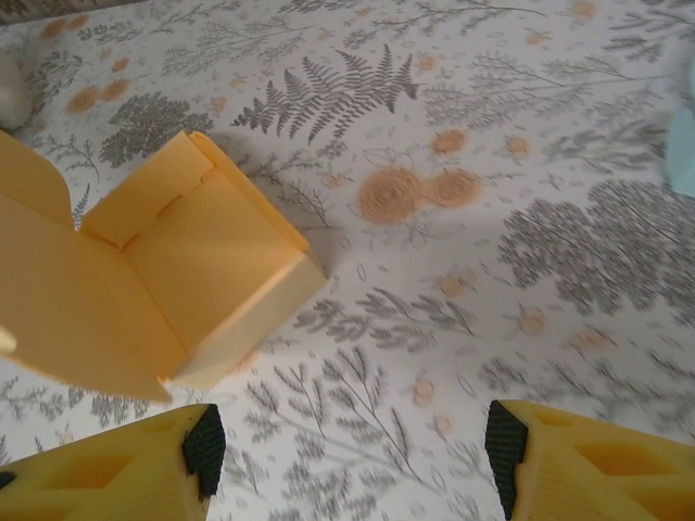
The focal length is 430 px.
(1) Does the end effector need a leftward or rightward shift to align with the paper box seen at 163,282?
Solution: Left
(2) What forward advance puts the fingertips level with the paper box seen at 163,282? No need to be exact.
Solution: ~0.20 m
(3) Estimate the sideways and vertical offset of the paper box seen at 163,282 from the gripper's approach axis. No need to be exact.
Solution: 0.14 m left and 0.07 m down
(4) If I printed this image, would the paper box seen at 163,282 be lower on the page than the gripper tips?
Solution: No
